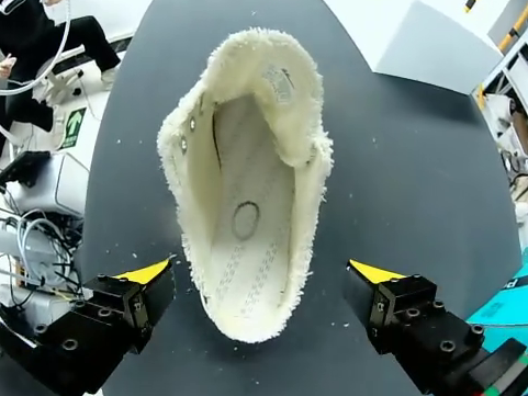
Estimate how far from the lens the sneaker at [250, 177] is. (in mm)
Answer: around 203 mm
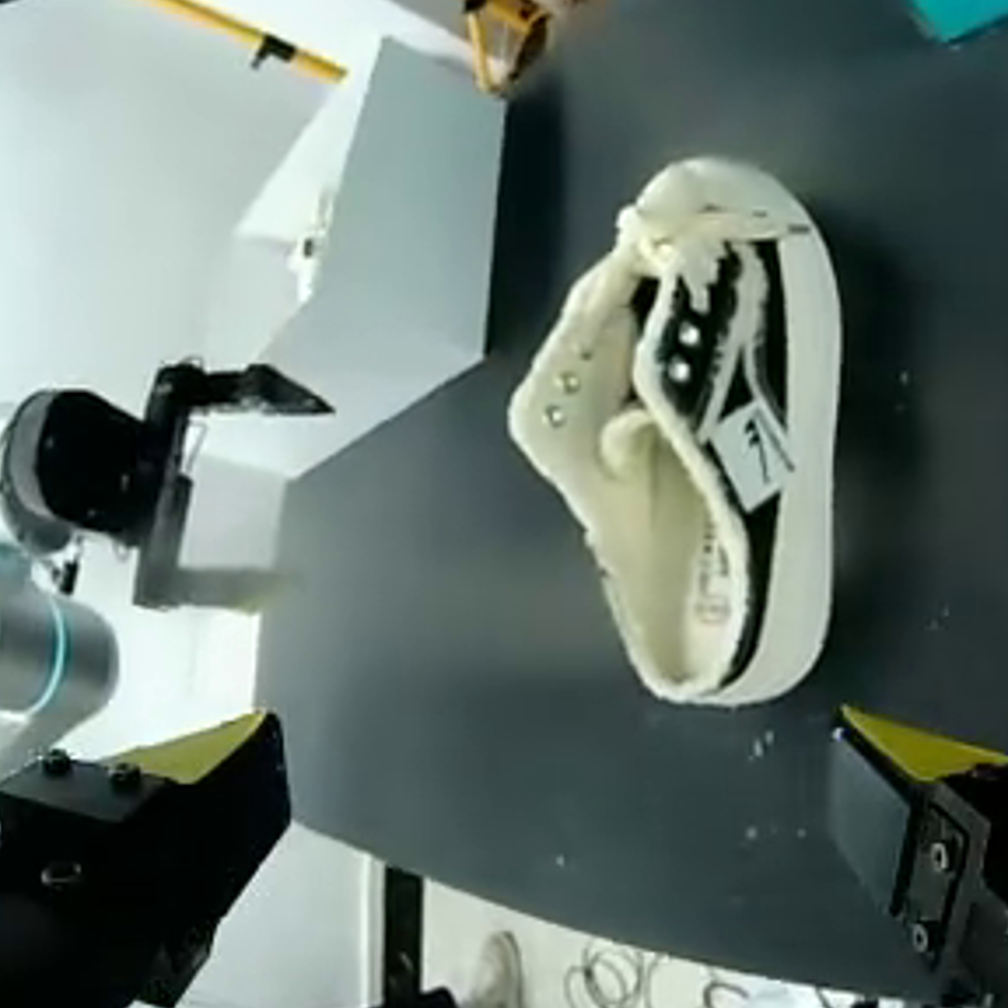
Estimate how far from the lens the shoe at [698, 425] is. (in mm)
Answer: around 261 mm
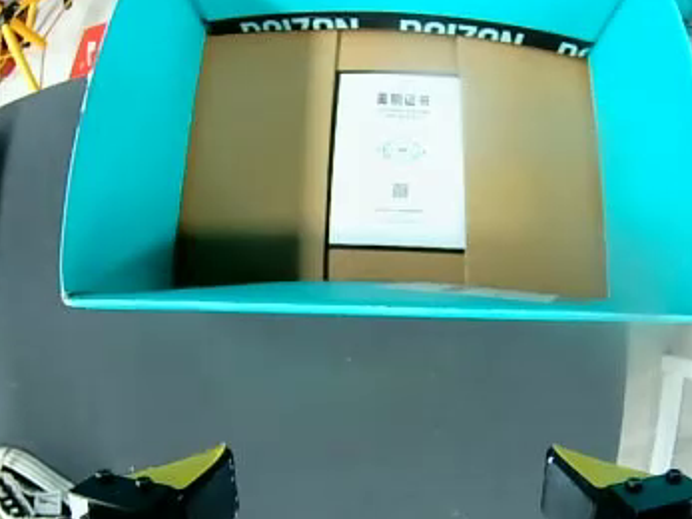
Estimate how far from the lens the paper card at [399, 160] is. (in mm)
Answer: around 350 mm
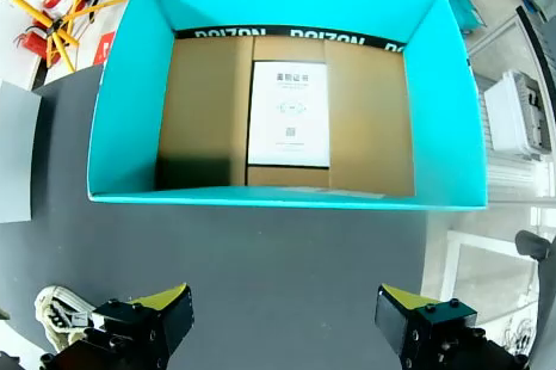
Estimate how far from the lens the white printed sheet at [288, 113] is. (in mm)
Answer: around 349 mm
